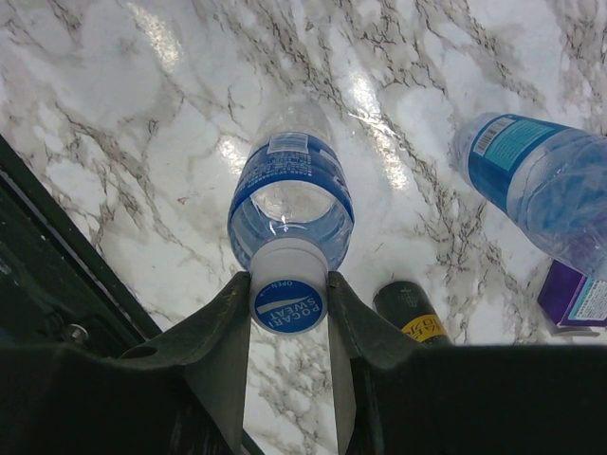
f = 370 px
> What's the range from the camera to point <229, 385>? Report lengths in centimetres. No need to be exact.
That's 8 cm.
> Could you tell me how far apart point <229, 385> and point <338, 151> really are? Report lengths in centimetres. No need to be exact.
My estimate is 26 cm.
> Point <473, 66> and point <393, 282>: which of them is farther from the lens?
Point <393, 282> is farther.
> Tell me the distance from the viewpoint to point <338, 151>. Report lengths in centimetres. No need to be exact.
Somewhere near 32 cm.
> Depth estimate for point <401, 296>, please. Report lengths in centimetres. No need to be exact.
Close to 35 cm.
